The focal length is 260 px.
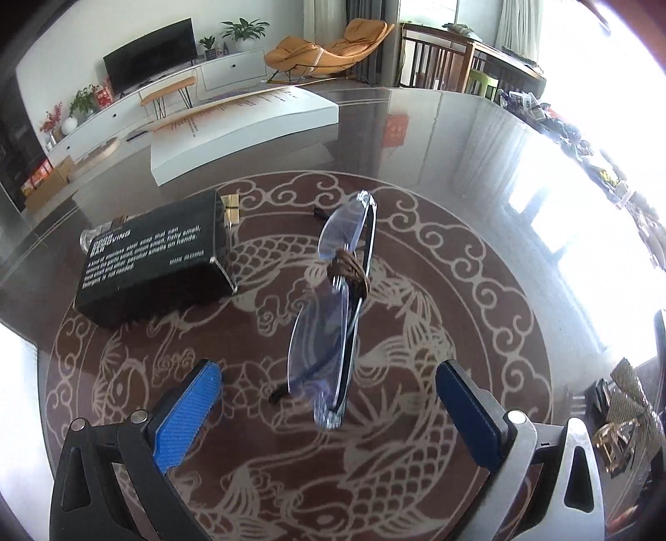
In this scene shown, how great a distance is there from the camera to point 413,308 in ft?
0.439

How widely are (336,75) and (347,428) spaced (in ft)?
8.672

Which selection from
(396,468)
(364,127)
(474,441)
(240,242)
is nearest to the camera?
(474,441)

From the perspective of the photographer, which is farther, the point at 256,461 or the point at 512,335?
the point at 512,335

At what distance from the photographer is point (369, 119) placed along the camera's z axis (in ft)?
0.844

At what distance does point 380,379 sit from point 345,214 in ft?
0.296

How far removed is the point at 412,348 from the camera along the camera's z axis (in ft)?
0.402

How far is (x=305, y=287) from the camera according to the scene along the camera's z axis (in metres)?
0.140

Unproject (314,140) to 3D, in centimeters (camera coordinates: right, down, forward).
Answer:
(-1.3, -14.7, 22.4)

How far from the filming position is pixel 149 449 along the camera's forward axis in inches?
1.94

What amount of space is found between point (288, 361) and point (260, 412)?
0.096ft

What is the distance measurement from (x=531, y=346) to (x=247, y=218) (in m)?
0.207

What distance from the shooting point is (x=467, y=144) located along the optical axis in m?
0.241

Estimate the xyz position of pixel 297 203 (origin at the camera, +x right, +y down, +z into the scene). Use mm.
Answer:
(-21, -61, 174)

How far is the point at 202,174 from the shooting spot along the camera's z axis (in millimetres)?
200

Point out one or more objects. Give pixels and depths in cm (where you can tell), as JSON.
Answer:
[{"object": "flat white box", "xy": [246, 128], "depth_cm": 20.4}, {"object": "round patterned table", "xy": [478, 174], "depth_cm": 20.6}, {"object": "small clear bottle", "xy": [86, 240]}]

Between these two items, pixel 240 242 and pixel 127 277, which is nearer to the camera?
pixel 127 277

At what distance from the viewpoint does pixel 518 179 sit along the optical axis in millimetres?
212
